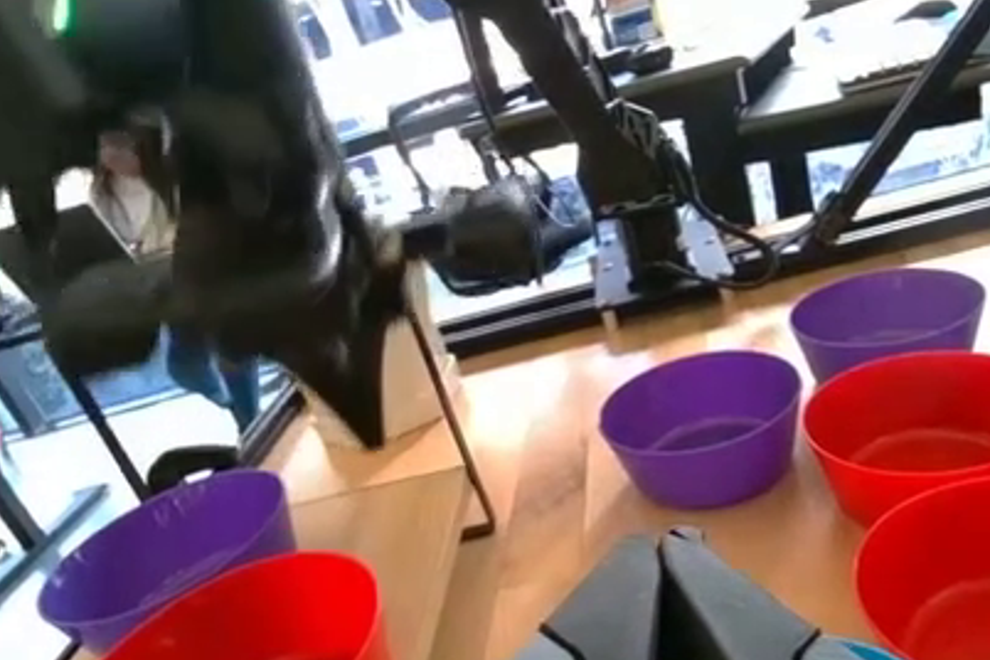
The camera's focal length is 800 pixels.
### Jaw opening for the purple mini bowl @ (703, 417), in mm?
About 114 mm, judging by the image.

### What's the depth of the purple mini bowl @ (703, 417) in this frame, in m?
About 0.518 m.

